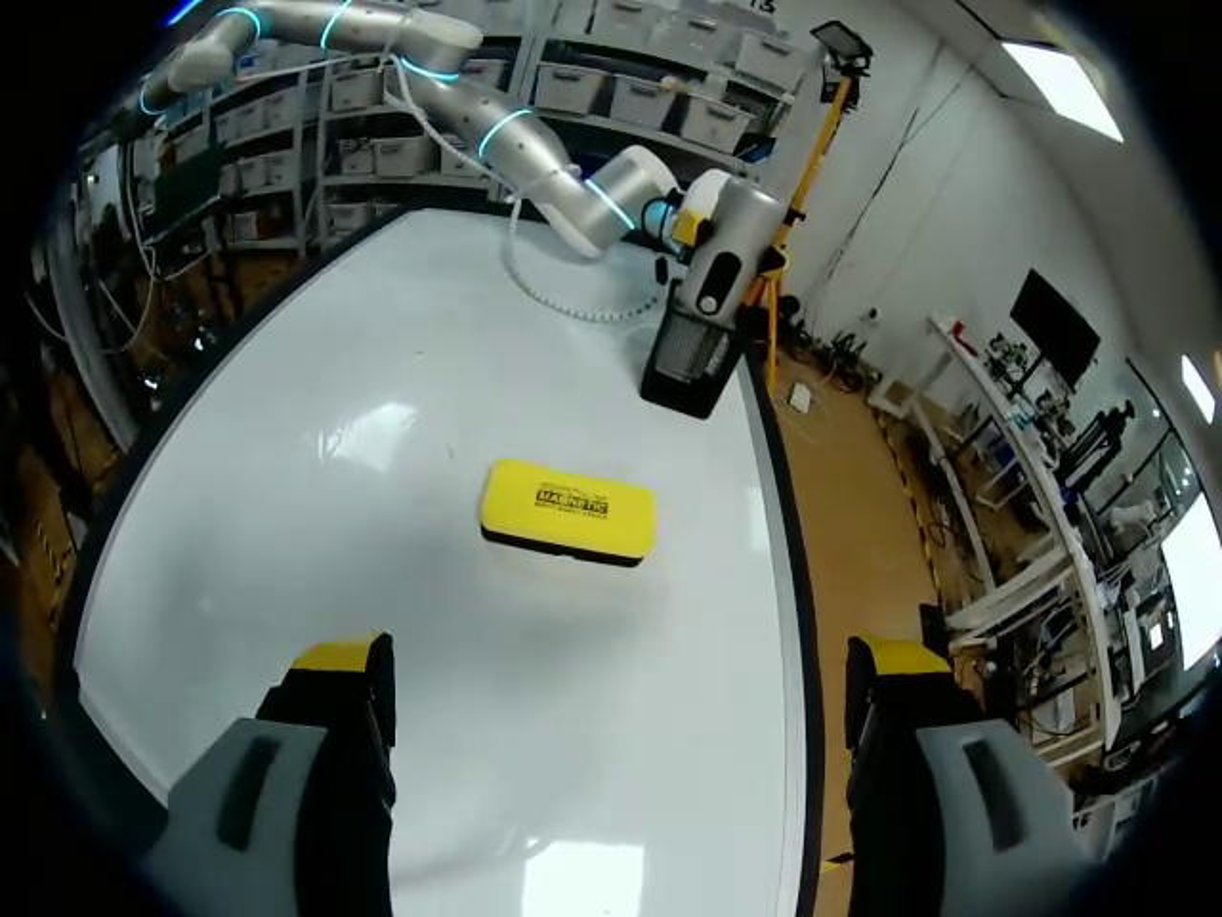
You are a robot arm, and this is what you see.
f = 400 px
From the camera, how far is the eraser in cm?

Roughly 25cm

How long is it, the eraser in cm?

Roughly 12cm

